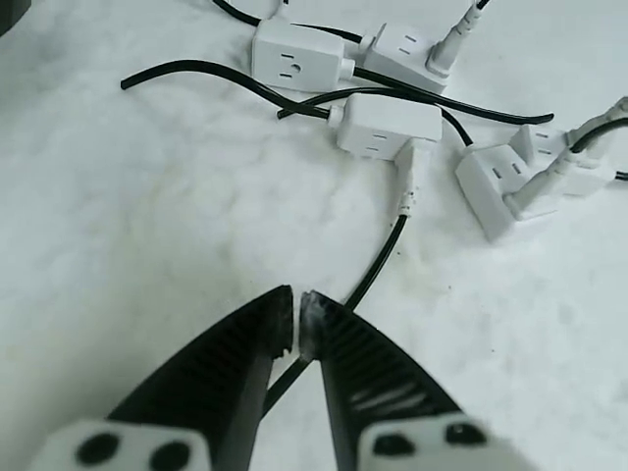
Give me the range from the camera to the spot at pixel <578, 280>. 8.5 inches
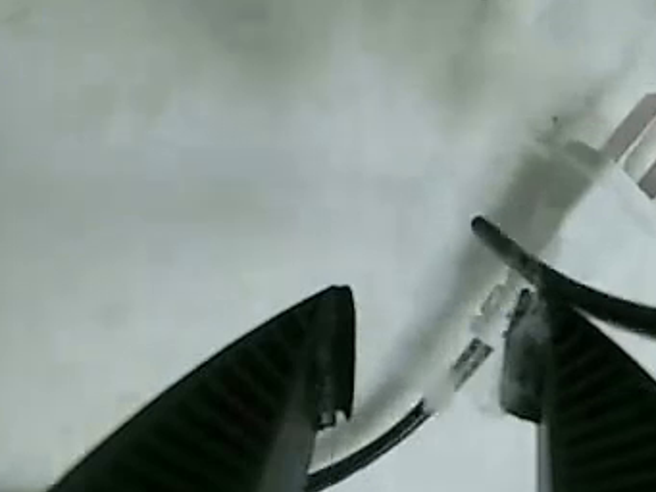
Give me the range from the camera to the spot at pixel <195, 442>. 4.0 inches
